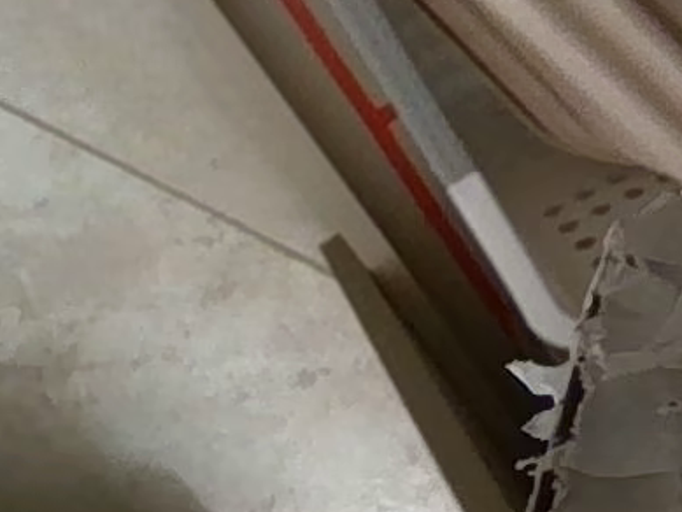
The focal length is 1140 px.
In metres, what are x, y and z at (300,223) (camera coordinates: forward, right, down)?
(0.695, -0.021, -0.018)

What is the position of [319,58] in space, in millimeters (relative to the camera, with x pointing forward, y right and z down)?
(543, -7, -89)

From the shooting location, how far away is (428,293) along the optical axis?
1.925ft

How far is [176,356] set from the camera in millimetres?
711

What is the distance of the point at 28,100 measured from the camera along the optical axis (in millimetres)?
639

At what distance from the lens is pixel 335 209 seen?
1.892ft

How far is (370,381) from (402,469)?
0.07 metres

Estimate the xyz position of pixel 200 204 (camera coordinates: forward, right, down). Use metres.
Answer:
(0.679, -0.074, -0.028)

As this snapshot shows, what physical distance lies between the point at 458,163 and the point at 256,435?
0.39 meters

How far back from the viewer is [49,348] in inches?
27.21

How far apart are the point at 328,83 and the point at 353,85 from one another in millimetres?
12

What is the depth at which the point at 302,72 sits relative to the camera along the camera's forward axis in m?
0.54

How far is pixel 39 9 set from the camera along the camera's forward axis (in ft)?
2.05

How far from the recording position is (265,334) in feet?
2.35

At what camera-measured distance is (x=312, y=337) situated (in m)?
0.72
